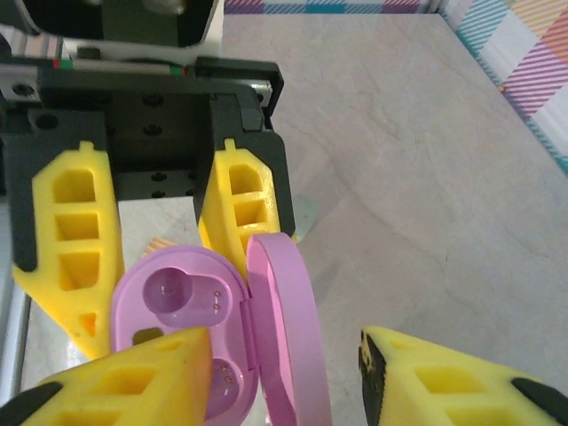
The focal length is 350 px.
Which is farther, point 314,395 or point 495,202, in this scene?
point 495,202

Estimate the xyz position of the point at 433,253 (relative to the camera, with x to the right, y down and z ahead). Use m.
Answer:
(0.185, 0.047, 0.417)

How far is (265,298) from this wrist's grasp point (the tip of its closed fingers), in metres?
0.013

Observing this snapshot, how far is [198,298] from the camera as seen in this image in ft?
0.341

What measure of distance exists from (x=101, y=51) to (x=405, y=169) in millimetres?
433

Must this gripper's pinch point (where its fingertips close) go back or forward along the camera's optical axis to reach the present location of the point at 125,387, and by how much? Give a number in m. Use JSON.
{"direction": "back", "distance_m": 0.021}

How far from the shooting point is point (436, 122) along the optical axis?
54.2 cm

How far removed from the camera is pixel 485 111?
0.573 m

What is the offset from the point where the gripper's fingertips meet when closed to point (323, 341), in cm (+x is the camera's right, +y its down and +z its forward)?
(4.2, 9.2, 25.5)

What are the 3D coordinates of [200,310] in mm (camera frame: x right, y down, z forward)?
(-24, 28, 103)

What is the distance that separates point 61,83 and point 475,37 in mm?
791

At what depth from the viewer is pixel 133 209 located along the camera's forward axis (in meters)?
0.397

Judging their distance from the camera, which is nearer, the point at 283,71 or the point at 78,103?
the point at 78,103

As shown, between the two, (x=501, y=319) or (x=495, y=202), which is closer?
(x=501, y=319)

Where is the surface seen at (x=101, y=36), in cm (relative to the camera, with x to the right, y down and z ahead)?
(-5.8, -5.7, 11.2)

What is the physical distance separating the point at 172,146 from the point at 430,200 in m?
0.402

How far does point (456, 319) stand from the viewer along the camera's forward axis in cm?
37.7

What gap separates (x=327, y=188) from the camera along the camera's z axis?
1.467 feet

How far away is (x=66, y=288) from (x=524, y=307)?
460 millimetres

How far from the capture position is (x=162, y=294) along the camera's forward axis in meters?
0.103

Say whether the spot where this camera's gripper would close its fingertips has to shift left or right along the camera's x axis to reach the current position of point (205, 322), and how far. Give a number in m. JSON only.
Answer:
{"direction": "left", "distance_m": 0.023}

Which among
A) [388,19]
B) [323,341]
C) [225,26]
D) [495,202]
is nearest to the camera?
[323,341]

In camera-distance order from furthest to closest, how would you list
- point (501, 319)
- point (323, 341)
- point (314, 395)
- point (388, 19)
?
point (388, 19), point (501, 319), point (323, 341), point (314, 395)

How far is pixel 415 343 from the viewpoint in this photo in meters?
0.079

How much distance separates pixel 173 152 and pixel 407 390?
120 millimetres

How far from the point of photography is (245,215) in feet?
0.389

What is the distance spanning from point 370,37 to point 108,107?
0.645m
